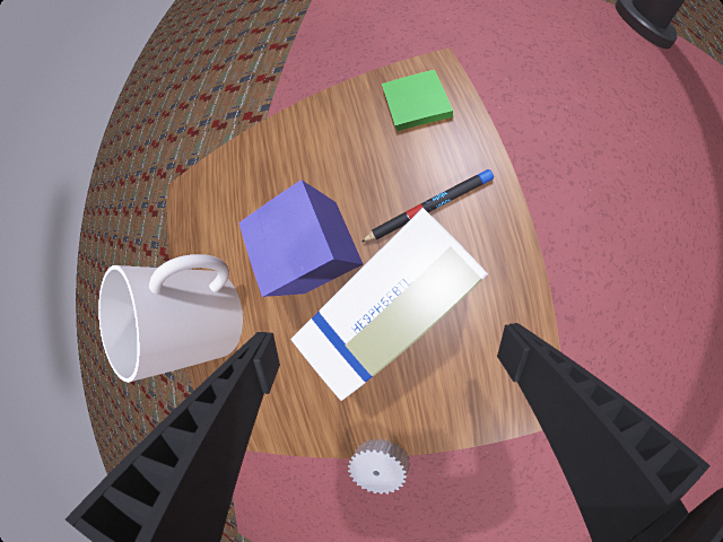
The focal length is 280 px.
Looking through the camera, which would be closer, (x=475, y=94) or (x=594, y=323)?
(x=594, y=323)

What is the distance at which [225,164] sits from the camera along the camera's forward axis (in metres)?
0.26

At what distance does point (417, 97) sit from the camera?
0.624 feet

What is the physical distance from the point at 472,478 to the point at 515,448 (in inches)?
1.72

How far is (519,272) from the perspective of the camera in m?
0.17

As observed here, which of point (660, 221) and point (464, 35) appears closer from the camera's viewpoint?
point (660, 221)

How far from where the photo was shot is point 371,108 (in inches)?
8.35

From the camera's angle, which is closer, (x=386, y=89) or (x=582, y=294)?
(x=582, y=294)

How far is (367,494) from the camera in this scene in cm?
20.0

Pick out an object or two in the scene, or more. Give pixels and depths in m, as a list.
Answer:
- gear (380, 466): 0.179 m
- pen (430, 204): 0.187 m
- box (388, 305): 0.110 m
- tile (417, 99): 0.190 m
- mug (168, 315): 0.166 m
- cube (298, 242): 0.164 m

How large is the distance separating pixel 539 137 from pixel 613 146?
7.3 cm

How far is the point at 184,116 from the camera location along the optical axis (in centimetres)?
166.7

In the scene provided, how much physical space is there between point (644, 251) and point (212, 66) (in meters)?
2.65

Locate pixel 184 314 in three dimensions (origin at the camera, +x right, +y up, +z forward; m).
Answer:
(-0.133, -0.033, 0.180)

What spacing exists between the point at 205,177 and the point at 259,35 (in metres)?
2.16

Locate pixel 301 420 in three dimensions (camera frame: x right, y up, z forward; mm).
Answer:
(-54, -134, 222)

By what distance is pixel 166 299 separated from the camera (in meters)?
0.17

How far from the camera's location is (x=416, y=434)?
191mm
